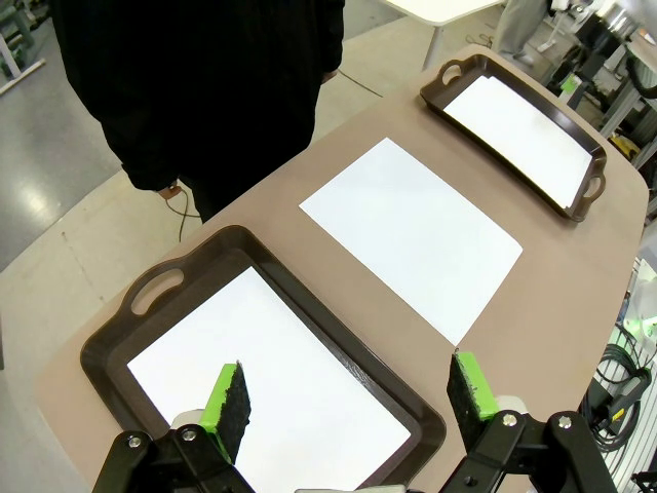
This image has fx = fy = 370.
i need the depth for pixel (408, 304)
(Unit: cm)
48.9cm
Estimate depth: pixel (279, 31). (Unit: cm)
47.8cm
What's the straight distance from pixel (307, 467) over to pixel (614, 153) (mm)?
930mm
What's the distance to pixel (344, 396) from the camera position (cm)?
42.6cm
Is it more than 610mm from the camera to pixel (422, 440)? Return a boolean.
false
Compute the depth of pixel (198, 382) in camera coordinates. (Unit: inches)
16.3in
